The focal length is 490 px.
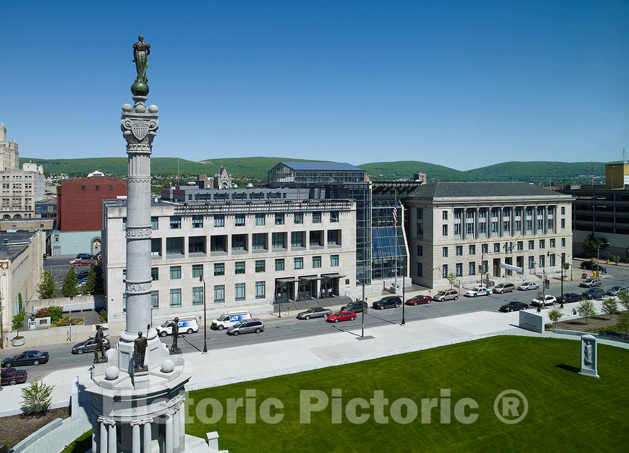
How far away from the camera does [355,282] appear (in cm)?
6906

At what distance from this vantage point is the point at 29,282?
65438mm

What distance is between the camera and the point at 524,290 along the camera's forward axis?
74.2 m

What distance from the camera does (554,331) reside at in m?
51.8

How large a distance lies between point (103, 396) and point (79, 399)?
14.2 metres

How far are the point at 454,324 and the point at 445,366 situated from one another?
15488 millimetres

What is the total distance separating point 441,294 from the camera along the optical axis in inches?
2697

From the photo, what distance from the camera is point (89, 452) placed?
80.2ft

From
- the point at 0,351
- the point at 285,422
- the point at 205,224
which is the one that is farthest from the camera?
the point at 205,224

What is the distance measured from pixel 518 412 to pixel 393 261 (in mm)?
43277

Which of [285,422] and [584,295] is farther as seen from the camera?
[584,295]

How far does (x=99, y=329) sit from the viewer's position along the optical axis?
24.1m

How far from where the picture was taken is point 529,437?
1152 inches

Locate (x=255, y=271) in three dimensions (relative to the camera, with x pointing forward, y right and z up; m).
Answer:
(61.06, -7.36, -5.59)

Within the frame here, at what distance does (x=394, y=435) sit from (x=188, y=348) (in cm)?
2413

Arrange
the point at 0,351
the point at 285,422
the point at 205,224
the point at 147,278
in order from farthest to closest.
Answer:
the point at 205,224 → the point at 0,351 → the point at 285,422 → the point at 147,278

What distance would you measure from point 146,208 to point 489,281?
64860 millimetres

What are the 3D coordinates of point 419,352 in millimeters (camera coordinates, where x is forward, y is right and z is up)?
(44250, 9577, -11419)

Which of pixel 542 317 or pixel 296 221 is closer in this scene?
pixel 542 317

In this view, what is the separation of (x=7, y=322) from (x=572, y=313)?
210 feet

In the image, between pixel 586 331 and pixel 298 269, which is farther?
pixel 298 269

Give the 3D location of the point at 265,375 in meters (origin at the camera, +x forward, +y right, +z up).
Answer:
(38.22, -3.88, -11.74)

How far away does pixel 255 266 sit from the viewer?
61.1 meters
